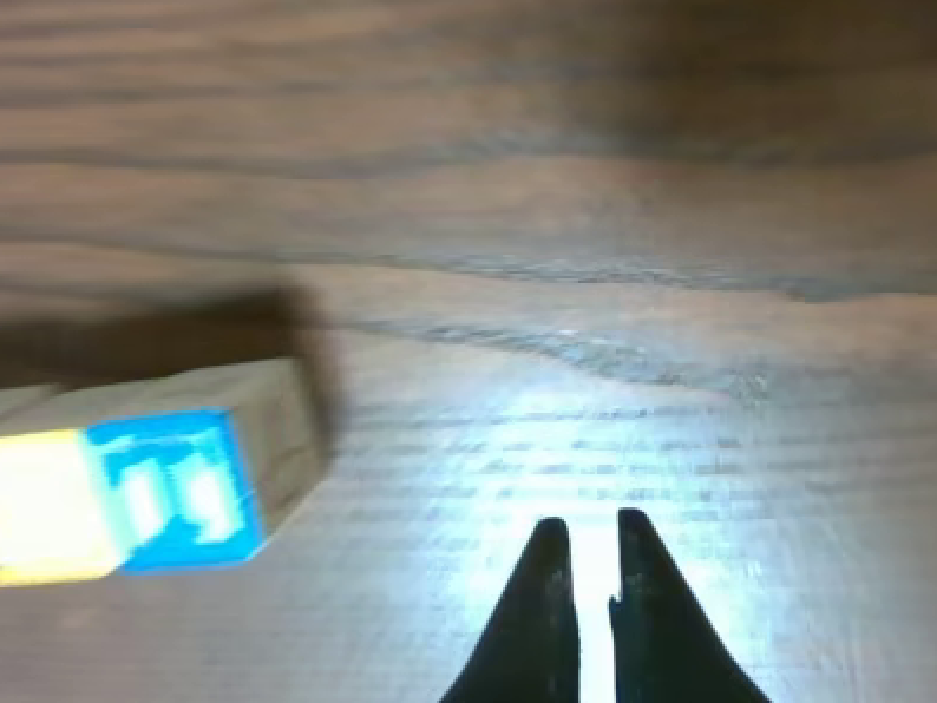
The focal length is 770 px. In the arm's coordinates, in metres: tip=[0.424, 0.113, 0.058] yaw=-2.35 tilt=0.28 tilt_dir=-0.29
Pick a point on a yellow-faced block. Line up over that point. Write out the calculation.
Yellow-faced block: at (46, 524)
Where the gripper would land: (615, 409)
Error right in the image ~ -0.108 m
Error up in the image ~ -0.019 m
Image right, in the arm's axes = (cos(yaw), sin(yaw)) = (cos(-2.35), sin(-2.35)) = (-0.703, -0.711)
Image up, in the arm's axes = (-sin(yaw), cos(yaw)) = (0.711, -0.703)
Move = error right * image right + error up * image up = -0.108 * (-0.703, -0.711) + (-0.019) * (0.711, -0.703) = (0.062, 0.090) m
Goal = tip + move = (0.424, 0.113) + (0.062, 0.090) = (0.486, 0.203) m
Length of the move = sqrt(0.062**2 + 0.090**2) = 0.109 m
Lined up to begin with (within 0.02 m)? 0.109 >= 0.02, so no
